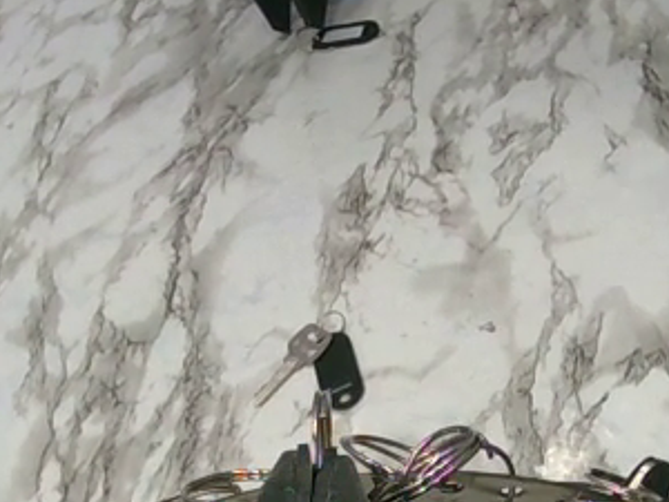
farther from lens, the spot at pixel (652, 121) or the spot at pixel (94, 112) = the spot at pixel (94, 112)
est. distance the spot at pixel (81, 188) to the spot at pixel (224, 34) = 16.5 cm
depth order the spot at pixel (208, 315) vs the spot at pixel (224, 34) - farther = the spot at pixel (224, 34)
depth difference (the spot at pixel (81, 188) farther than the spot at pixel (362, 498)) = 51.2 cm
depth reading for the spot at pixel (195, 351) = 48.6 cm
